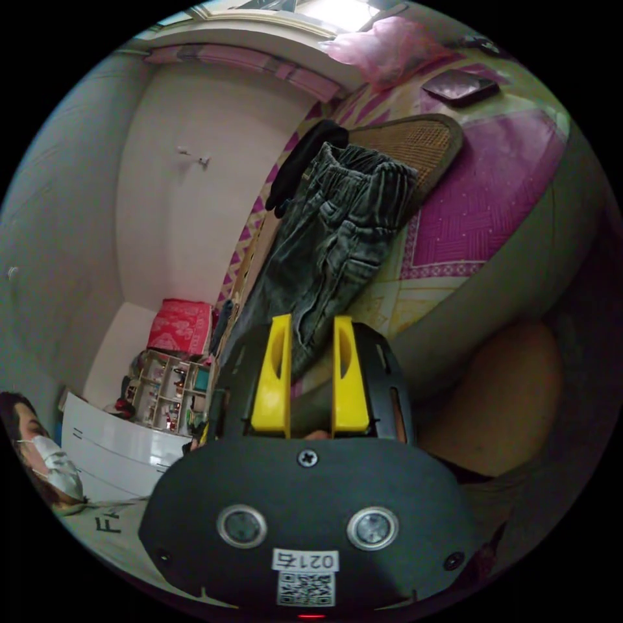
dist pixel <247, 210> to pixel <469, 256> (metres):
3.16
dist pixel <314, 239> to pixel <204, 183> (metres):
3.02
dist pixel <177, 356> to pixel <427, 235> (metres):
4.63
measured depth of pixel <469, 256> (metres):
0.15
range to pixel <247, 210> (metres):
2.55
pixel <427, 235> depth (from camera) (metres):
0.20
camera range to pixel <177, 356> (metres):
3.42
